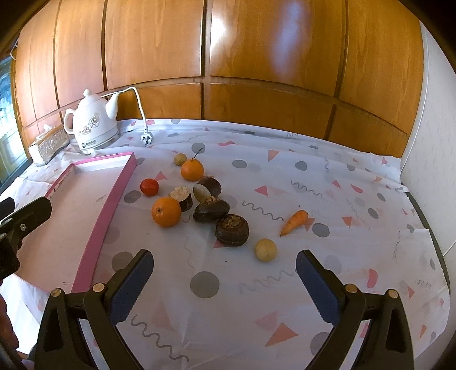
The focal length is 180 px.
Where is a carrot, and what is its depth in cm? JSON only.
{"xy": [299, 217], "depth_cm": 23.2}
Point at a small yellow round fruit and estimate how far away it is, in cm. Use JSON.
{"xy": [265, 248], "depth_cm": 19.0}
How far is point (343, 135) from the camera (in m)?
0.433
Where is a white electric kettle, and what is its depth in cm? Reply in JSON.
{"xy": [94, 129], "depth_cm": 36.7}
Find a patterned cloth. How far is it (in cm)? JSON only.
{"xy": [260, 319], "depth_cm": 14.2}
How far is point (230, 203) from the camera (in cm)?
27.1
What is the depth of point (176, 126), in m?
0.475
